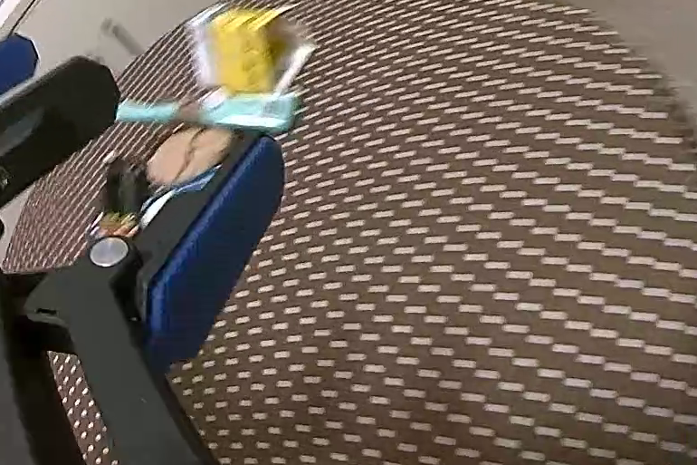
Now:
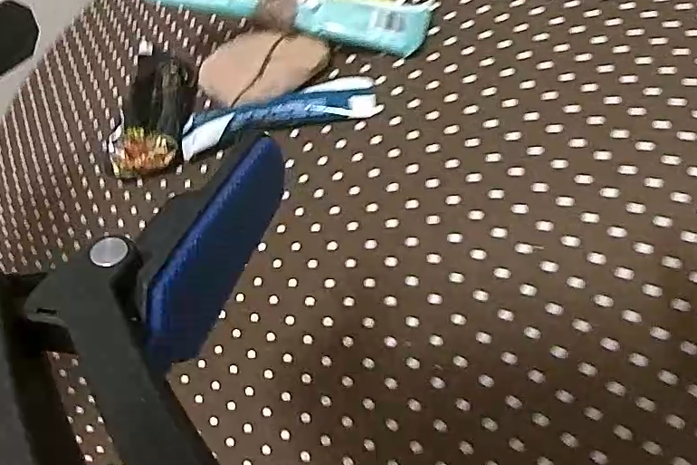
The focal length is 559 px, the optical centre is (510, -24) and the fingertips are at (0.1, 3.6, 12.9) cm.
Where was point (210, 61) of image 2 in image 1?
[155, 157]
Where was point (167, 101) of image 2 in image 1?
[130, 191]
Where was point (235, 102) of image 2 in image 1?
[174, 182]
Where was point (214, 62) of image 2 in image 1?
[157, 157]
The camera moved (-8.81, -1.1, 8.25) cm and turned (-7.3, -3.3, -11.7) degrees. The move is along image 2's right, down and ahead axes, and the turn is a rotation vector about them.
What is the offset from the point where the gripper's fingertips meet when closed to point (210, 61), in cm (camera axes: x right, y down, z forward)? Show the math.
Match in image 1: (155, 157)
Lens distortion: too large to triangulate
Depth: about 25.8 cm
Right of the camera: about -15.6 cm
Down from the camera: about 4.4 cm
From the fingertips = (right, down, depth) - fingertips = (-15.6, 4.4, 25.8) - (0.1, 3.6, 12.9) = (-15.7, 0.8, 12.9) cm
Between the fingers? no
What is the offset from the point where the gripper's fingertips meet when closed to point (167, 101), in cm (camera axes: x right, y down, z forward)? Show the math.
Match in image 1: (130, 191)
Lens distortion: too large to triangulate
Depth: about 24.3 cm
Right of the camera: about -17.6 cm
Down from the camera: about 6.4 cm
From the fingertips = (right, down, depth) - fingertips = (-17.6, 6.4, 24.3) - (0.1, 3.6, 12.9) = (-17.7, 2.8, 11.4) cm
Between the fingers? no
